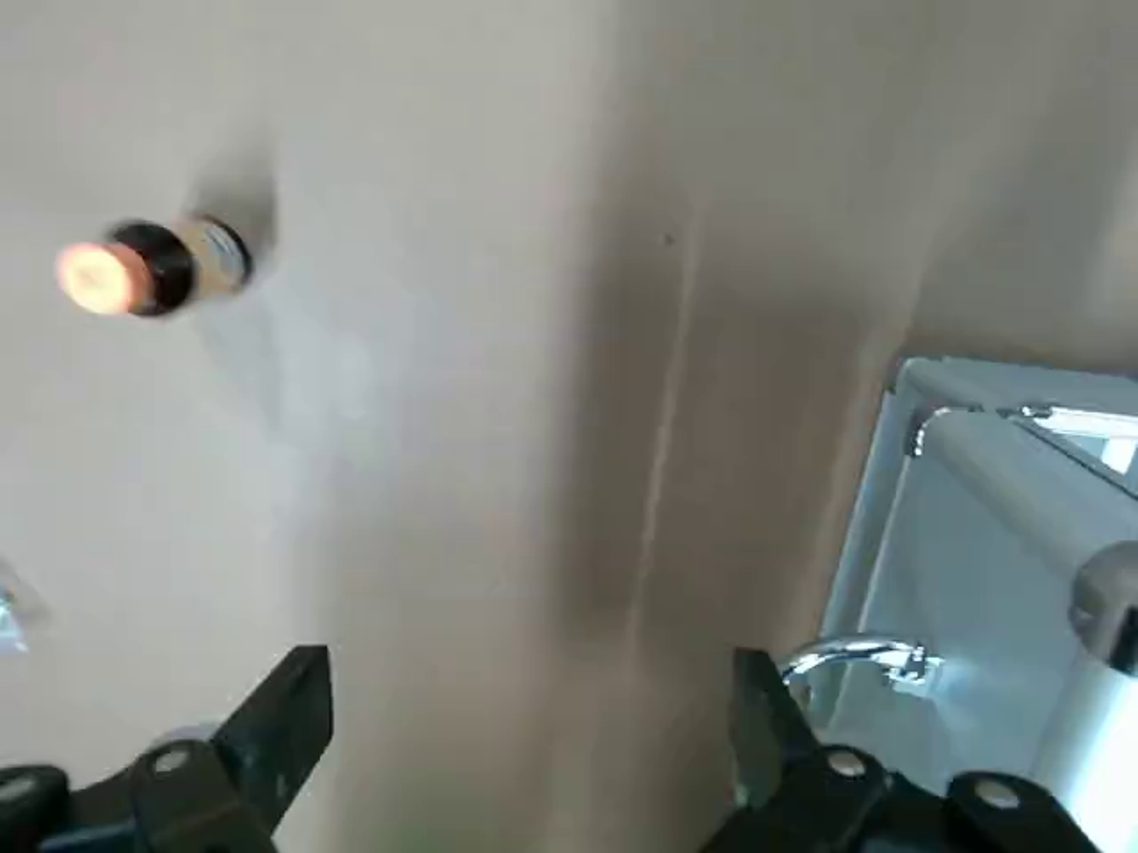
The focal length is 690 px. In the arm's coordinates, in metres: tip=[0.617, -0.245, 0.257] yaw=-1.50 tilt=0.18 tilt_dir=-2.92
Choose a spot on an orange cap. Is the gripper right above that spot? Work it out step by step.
Orange cap: at (109, 279)
Going straight down, the gripper lands at: (552, 388)
Offset right in the picture ≈ -0.184 m
Offset up in the picture ≈ 0.072 m
Picture right, in the arm's axes = (cos(yaw), sin(yaw)) = (cos(-1.50), sin(-1.50)) = (0.071, -0.997)
Picture up, in the arm's axes = (-sin(yaw), cos(yaw)) = (0.997, 0.071)
Move = offset right × picture right + offset up × picture up = -0.184 × (0.071, -0.997) + 0.072 × (0.997, 0.071) = (0.059, 0.189) m
New position = tip + move = (0.617, -0.245) + (0.059, 0.189) = (0.676, -0.056) m
Distance to move = √(0.059² + 0.189²) = 0.198 m
Lined up (within 0.02 m)? 0.198 ≥ 0.02, so no
